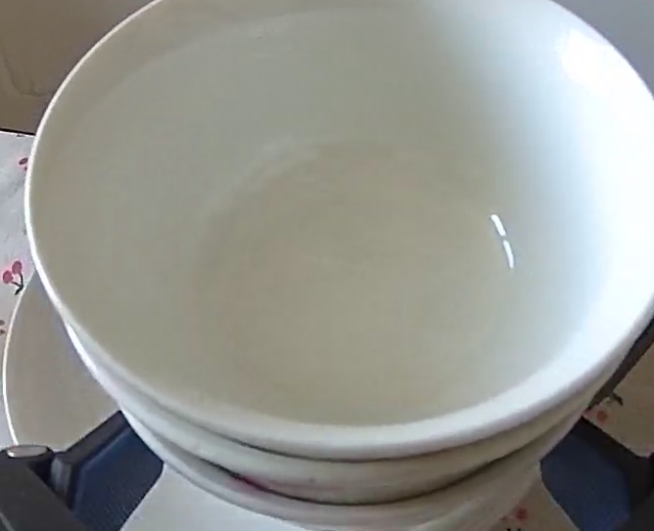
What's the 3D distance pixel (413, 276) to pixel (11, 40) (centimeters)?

107.2 centimeters.

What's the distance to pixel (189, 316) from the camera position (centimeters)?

13.7 centimeters.

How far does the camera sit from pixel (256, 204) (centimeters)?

15.6 centimeters.

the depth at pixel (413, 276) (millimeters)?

149 millimeters.

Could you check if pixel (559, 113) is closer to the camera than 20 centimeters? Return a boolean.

True

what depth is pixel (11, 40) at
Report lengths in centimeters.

102.5 centimeters.

